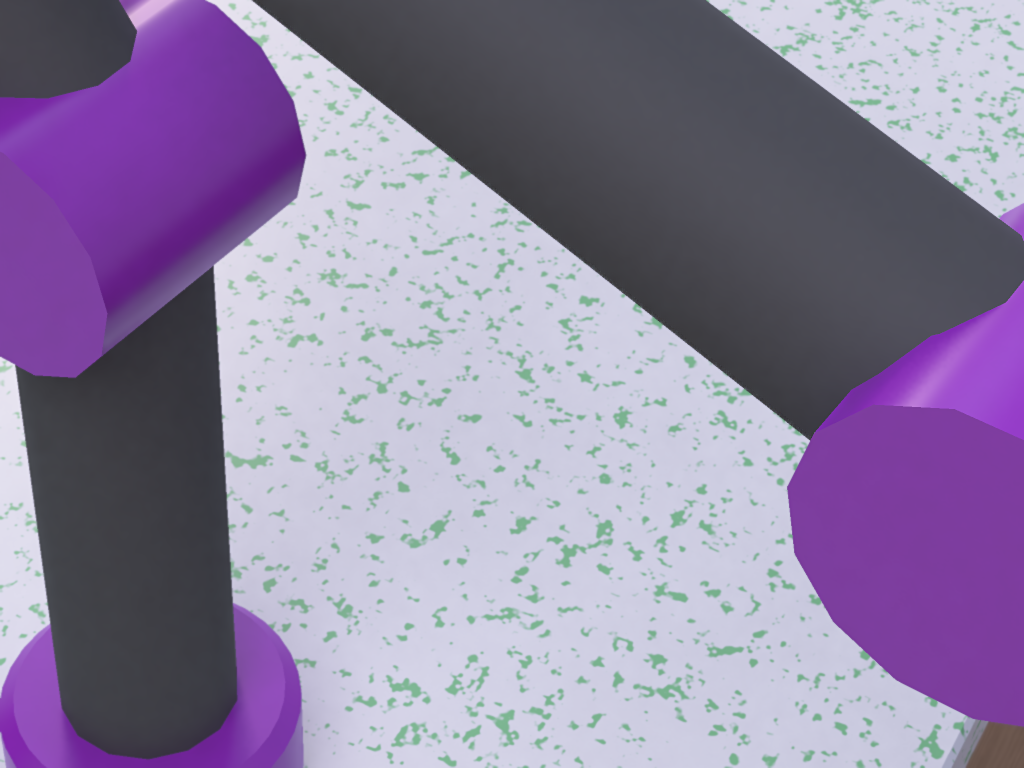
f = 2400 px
i need the depth for the point at column 250, row 604
Use a full sentence.
Measured from the camera, the point at column 250, row 604 is 67 cm away.
how far past the point at column 788, row 311 is the point at column 355, row 117, depth-wise
Use a full sentence.
Depth-wise, the point at column 355, row 117 exceeds the point at column 788, row 311 by 48 cm.
At what distance from the camera does the point at column 154, row 502 appear? Use a full sentence.
The camera is separated from the point at column 154, row 502 by 52 cm.
Please tell me the depth of the point at column 125, row 642 as seen from the camera. Use a full sentence.
From where the picture was taken, the point at column 125, row 642 is about 55 cm away.
Is the point at column 51, row 685 more distant from the camera than 35 cm?
Yes.
How much is the distance from the point at column 355, row 117 to the point at column 788, row 311? Use a full sentence.
Measured point to point, the point at column 355, row 117 and the point at column 788, row 311 are 50 cm apart.
